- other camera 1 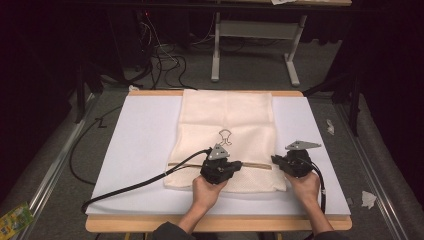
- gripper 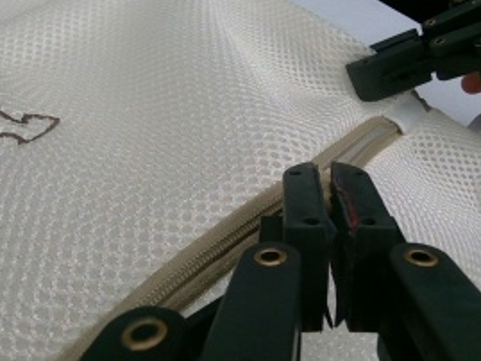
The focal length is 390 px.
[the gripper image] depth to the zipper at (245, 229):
121 mm
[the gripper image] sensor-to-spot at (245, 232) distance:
121 mm
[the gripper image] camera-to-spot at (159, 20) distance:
237 mm
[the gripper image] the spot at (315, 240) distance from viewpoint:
77 mm
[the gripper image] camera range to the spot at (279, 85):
216 mm
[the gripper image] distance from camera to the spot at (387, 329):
72 mm
